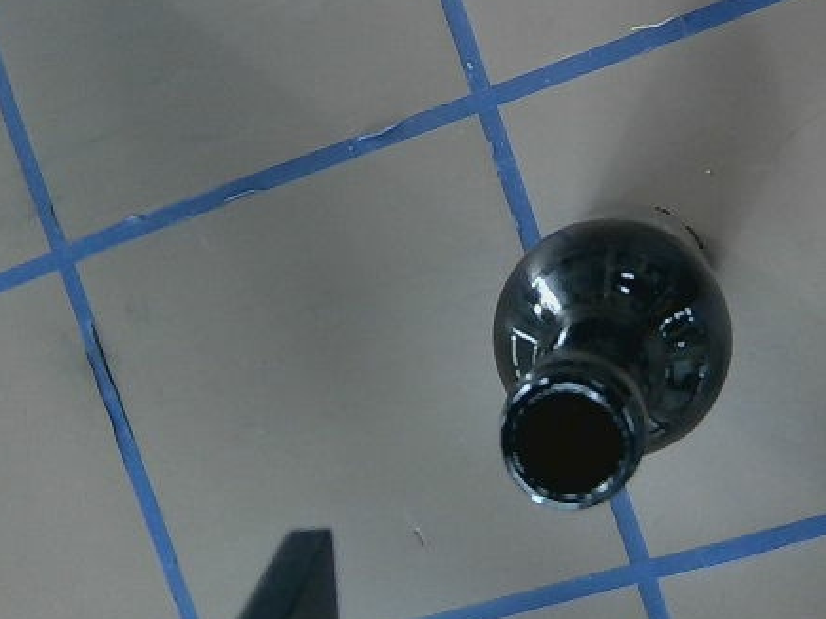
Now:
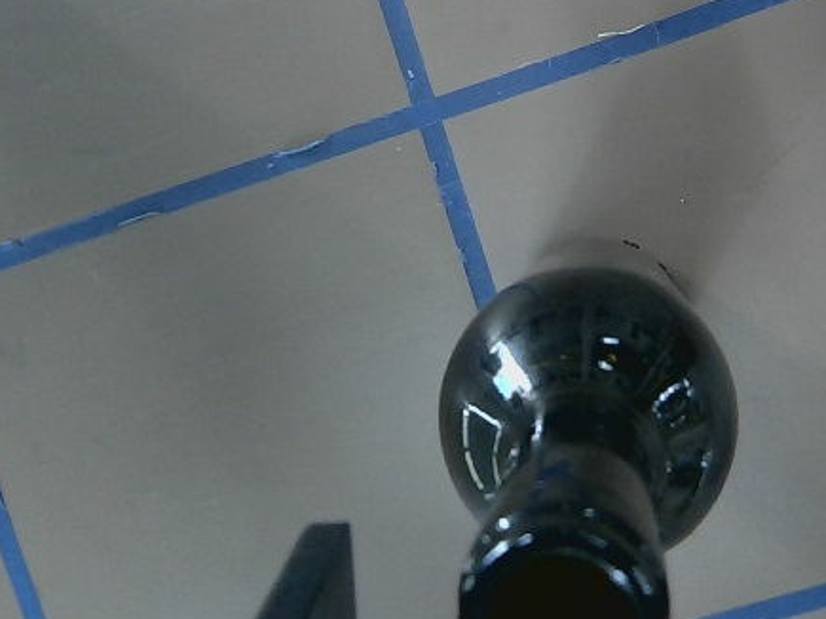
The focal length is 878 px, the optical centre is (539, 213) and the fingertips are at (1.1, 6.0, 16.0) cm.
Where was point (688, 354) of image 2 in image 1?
[691, 289]
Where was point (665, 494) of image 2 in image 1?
[664, 392]
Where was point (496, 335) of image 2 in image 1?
[536, 272]
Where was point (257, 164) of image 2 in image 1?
[340, 147]
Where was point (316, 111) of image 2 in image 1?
[389, 100]
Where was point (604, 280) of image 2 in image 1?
[627, 228]
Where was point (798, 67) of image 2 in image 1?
[810, 52]
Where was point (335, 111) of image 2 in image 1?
[405, 99]
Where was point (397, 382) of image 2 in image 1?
[463, 330]
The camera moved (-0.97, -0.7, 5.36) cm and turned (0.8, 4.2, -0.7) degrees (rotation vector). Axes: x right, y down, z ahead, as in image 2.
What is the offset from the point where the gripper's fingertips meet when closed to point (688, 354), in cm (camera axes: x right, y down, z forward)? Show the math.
Match in image 1: (691, 289)
Lens distortion: small
Without the rotation = (691, 289) rotated by (-0.8, -4.2, 0.7) degrees = (625, 302)
Parallax in x = 625 - 688 = -63 px
Pixels from centre = 625 - 539 = 86 px
Depth = (focal length × move right - pixels from centre × move ahead) / parallax = (878 × (-0.97) - 86 × 5.36) / (-63) = (-851.66 - 460.96) / (-63) = -1312.62 / (-63) = 20.8 cm
Right of the camera = (x - centre x) × depth / focal length = (688 - 539) × 20.8 / 878 = 3.5 cm
Down from the camera = (y - centre y) × depth / focal length = (354 - 213) × 20.8 / 878 = 3.3 cm
From the fingertips = (right, down, depth) - fingertips = (3.5, 3.3, 20.8) - (1.1, 6.0, 16.0) = (2.4, -2.7, 4.8) cm
Is that point where the fingertips would close? no
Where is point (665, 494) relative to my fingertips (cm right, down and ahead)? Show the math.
Match in image 1: (664, 392)
Lens distortion: small
Without the rotation = (664, 392) rotated by (-0.8, -4.2, 0.7) degrees = (597, 405)
Parallax in y = 405 - 494 = -89 px
Pixels from centre = 405 - 213 = 192 px
Depth = (focal length × move down - pixels from centre × move ahead) / parallax = (878 × (-0.7) - 192 × 5.36) / (-89) = (-614.6 - 1029.12) / (-89) = -1643.72 / (-89) = 18.5 cm
Right of the camera = (x - centre x) × depth / focal length = (665 - 539) × 18.5 / 878 = 2.7 cm
Down from the camera = (y - centre y) × depth / focal length = (494 - 213) × 18.5 / 878 = 5.9 cm
From the fingertips = (right, down, depth) - fingertips = (2.7, 5.9, 18.5) - (1.1, 6.0, 16.0) = (1.6, -0.1, 2.5) cm
Is that point where the fingertips would close? no
